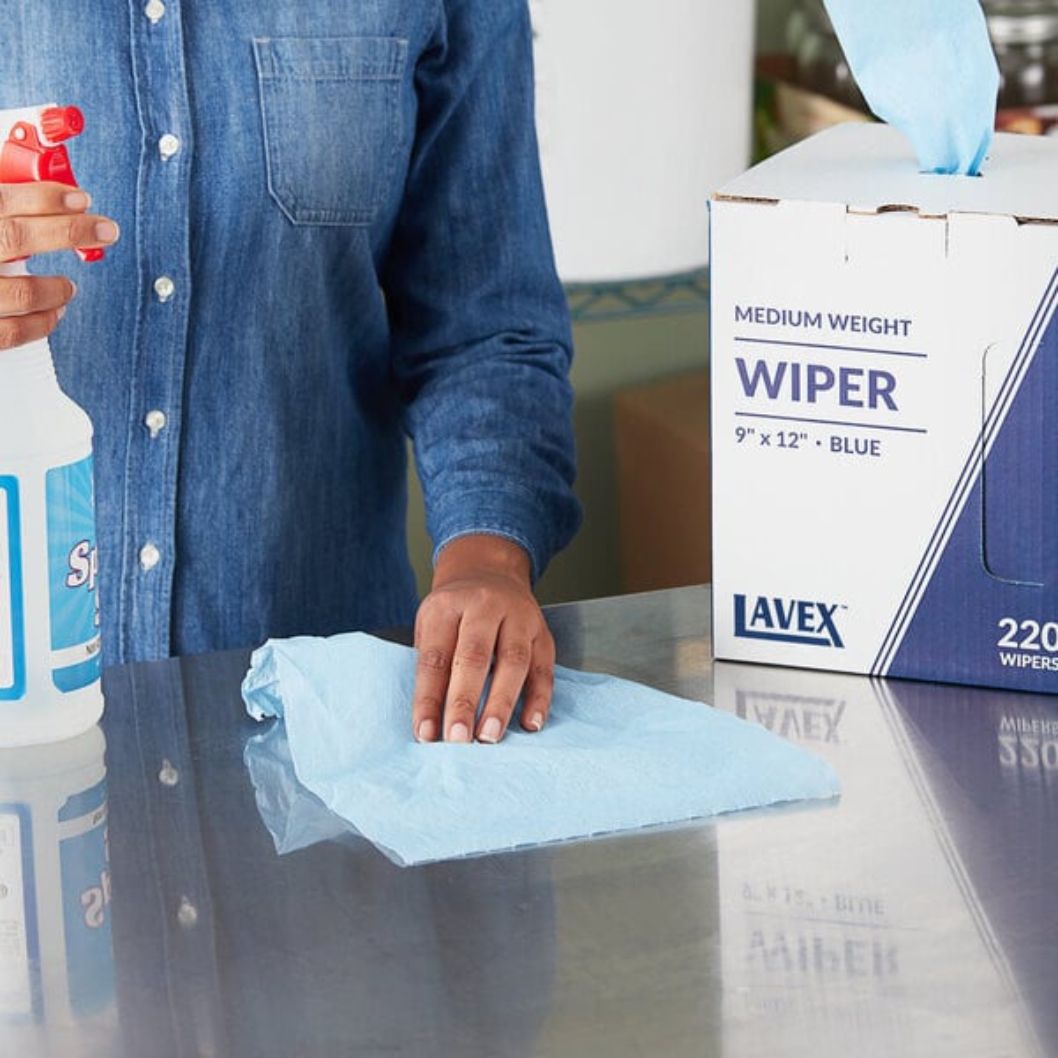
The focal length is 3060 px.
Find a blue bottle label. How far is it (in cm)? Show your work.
Position in the image: (73, 575)
Edges: (69, 464), (74, 690)
Span in pixels = √((74 − 69)² + (690 − 464)²) = 226 px
True span ≈ 12.7 cm
Depth = focal length × true span ÷ span in pixels = 3060 × 12.7 ÷ 226 = 172.0 cm
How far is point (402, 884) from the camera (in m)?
1.597
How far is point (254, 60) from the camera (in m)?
2.003
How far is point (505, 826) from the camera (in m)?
1.642
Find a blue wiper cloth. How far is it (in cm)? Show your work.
Position in the image: (522, 771)
Edges: (247, 707), (834, 792)
Span in pixels = √((834 − 247)² + (792 − 707)²) = 593 px
True span ≈ 33.0 cm
Depth = focal length × true span ÷ span in pixels = 3060 × 33.0 ÷ 593 = 170.3 cm
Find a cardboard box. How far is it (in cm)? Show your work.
Position in the image: (663, 484)
Edges: (663, 586), (665, 381)
Span in pixels = √((665 − 663)² + (586 − 381)²) = 205 px
True span ≈ 21.0 cm
Depth = focal length × true span ÷ span in pixels = 3060 × 21.0 ÷ 205 = 313.5 cm
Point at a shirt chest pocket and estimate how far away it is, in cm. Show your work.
Position in the image: (332, 124)
Edges: (328, 37), (334, 223)
Span in pixels = √((334 − 328)² + (223 − 37)²) = 186 px
True span ≈ 12.3 cm
Depth = focal length × true span ÷ span in pixels = 3060 × 12.3 ÷ 186 = 202.4 cm
